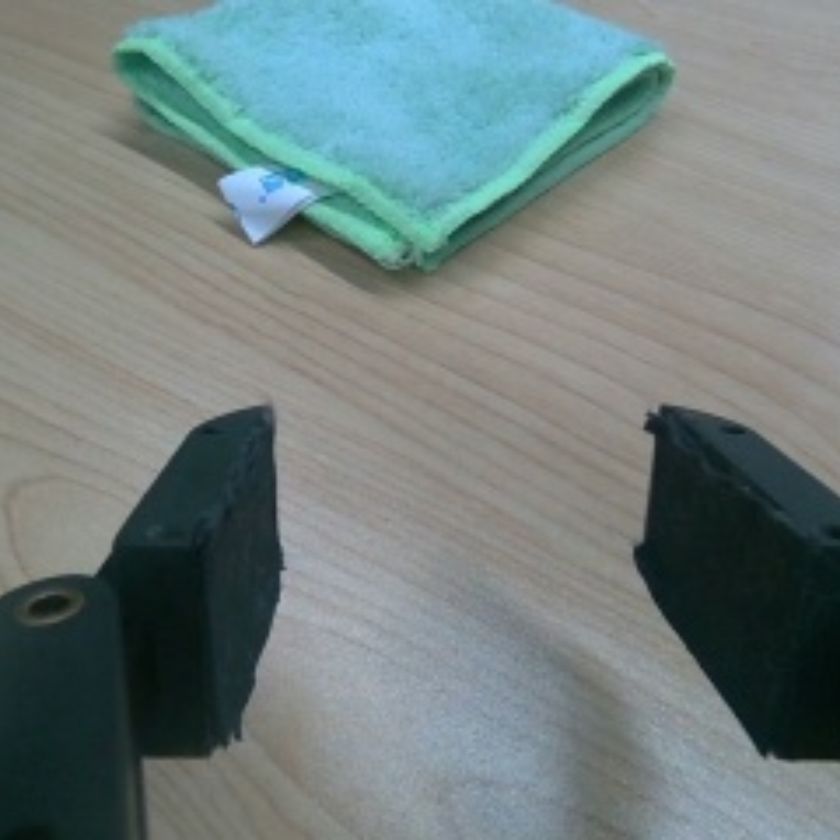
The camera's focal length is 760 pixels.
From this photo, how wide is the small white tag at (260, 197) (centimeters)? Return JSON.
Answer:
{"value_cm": 1.9}
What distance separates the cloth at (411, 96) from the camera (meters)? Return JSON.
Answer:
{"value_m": 0.214}
